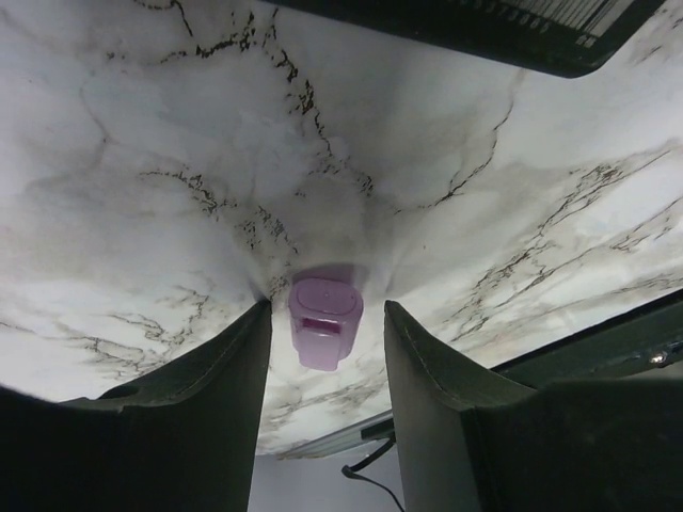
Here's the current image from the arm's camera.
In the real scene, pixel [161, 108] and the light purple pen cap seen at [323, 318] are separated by 78 millimeters, point to point.
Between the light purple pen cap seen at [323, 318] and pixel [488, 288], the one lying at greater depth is pixel [488, 288].
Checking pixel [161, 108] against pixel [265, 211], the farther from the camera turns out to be pixel [265, 211].
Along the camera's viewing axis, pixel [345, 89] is 74 millimeters out.
